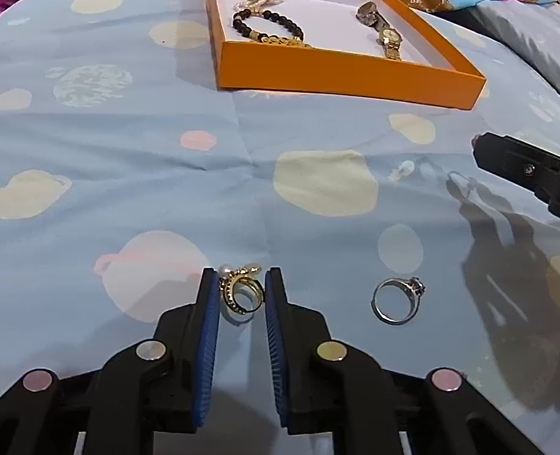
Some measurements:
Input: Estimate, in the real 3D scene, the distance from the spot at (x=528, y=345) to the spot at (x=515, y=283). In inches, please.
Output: About 1.4 inches
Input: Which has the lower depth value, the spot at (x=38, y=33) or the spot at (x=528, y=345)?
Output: The spot at (x=528, y=345)
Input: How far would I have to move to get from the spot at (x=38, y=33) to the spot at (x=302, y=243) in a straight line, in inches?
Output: About 10.7 inches
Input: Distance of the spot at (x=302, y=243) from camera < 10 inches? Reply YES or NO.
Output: YES
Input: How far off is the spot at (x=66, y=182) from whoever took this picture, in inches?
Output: About 6.1 inches
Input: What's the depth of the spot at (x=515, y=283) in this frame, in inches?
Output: About 6.7 inches
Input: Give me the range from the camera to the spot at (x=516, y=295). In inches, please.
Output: About 6.5 inches
